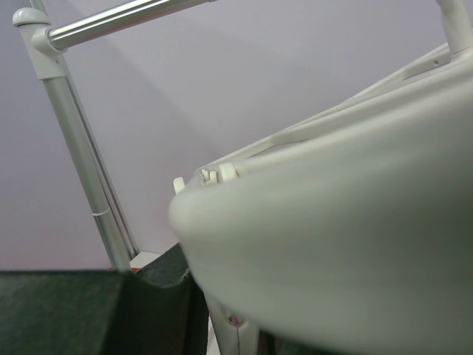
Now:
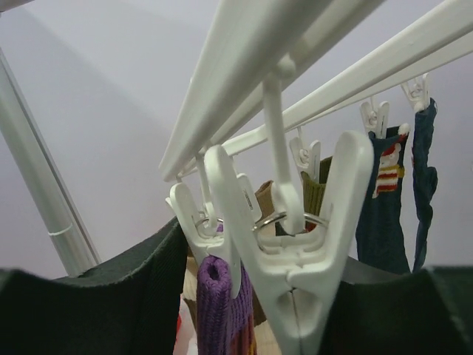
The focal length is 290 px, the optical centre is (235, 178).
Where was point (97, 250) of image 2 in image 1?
[130, 227]
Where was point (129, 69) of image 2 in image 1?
[166, 68]
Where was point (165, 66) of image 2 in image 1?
[198, 68]
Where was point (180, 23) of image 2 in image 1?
[213, 29]
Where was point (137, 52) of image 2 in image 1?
[174, 54]
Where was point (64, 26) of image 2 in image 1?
hidden
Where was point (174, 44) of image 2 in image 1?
[206, 48]
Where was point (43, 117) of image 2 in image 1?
[90, 106]
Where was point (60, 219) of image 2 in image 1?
[102, 203]
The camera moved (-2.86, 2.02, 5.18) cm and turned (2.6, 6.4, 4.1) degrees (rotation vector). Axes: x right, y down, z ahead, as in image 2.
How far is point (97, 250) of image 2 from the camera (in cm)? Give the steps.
Match in image 1: (130, 227)
Lens distortion: small
Corrected for the turn = (130, 227) rotated by (-2.6, -6.4, -4.1) degrees = (95, 252)
Shift in x = 95 - 97 = -2 px, too small to triangulate
Depth by eye ≈ 86.8 cm
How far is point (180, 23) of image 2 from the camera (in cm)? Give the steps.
Match in image 1: (213, 29)
Lens distortion: small
Corrected for the turn = (213, 29) rotated by (-2.6, -6.4, -4.1) degrees = (171, 46)
Shift in y = 46 - 23 = 23 px
Pixels from centre = 46 - 178 = -132 px
Depth = (focal length × move down - pixels from centre × move ahead) / shift = (290 × 2.02 - (-132) × 5.18) / 23 = (585.8 - (-683.76)) / 23 = 1269.56 / 23 = 55.2 cm
